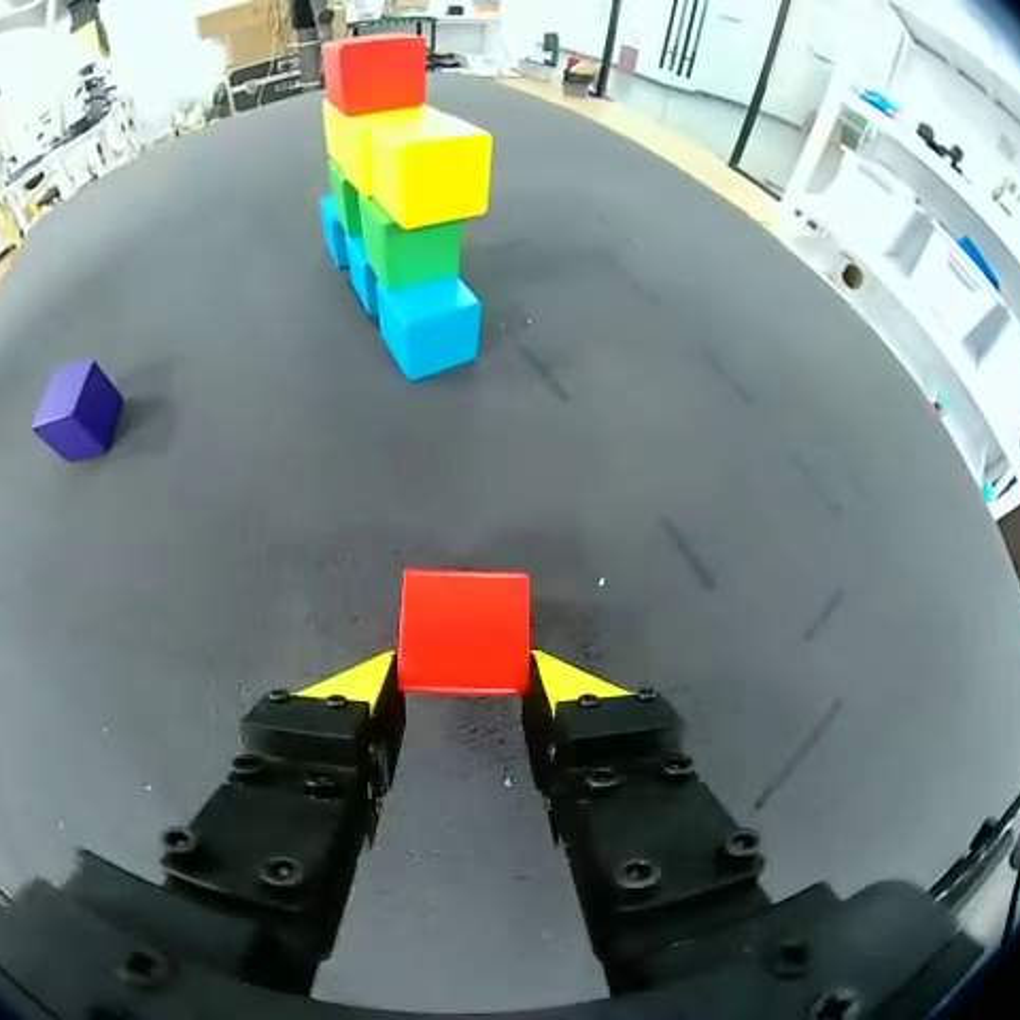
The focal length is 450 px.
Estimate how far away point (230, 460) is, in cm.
14.7
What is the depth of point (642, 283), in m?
0.208
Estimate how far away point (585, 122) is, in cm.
35.1
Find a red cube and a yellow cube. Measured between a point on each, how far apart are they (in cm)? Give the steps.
Red cube: pixel (462, 617), depth ~ 10.2 cm
Yellow cube: pixel (430, 160), depth ~ 10.0 cm
Offset across the image ~ 12.3 cm
Depth offset = 10.2 - 10.0 = 0.2 cm
Distance = sqrt(offset across the image**2 + depth offset**2) = sqrt(12.3**2 + 0.2**2) = 12.3 cm
